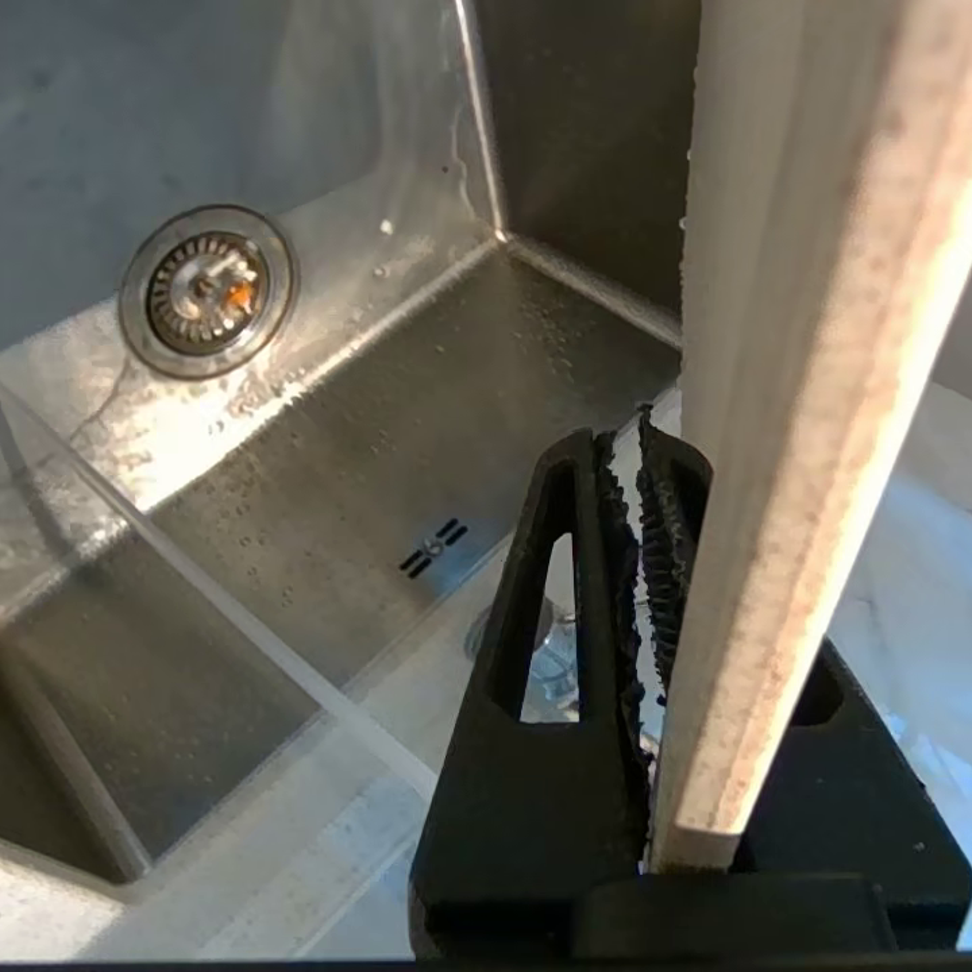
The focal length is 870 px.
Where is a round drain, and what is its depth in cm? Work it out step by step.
Pixel: (205, 292)
Opposite edges: (137, 353), (276, 230)
Apparent size = sqrt((276 - 137)^2 + (353 - 230)^2) = 186 px
Actual size: about 11.5 cm
Distance from the camera = focal length * actual size / apparent size = 870 * 11.5 / 186 = 53.8 cm
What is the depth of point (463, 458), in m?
0.604
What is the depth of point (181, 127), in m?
0.470
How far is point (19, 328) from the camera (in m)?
0.464
